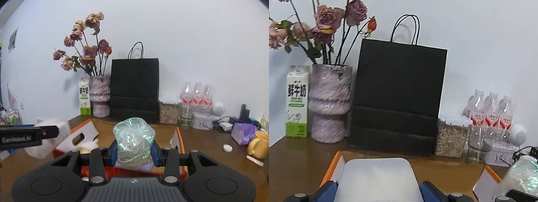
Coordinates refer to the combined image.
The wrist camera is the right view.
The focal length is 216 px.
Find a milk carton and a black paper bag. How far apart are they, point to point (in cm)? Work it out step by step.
Milk carton: at (298, 102), depth ≈ 65.6 cm
Black paper bag: at (398, 95), depth ≈ 62.4 cm
Offset across the image ≈ 31.8 cm
Depth offset = 65.6 − 62.4 = 3.2 cm
Distance = √(offset across the image² + depth offset²) = √(31.8² + 3.2²) = 32.0 cm
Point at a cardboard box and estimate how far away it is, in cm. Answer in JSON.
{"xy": [335, 161], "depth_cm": 39.5}
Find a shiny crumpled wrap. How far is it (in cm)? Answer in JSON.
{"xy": [525, 178], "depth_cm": 16.3}
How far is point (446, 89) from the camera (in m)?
0.720
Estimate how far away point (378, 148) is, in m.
0.665
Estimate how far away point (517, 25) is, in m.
0.625
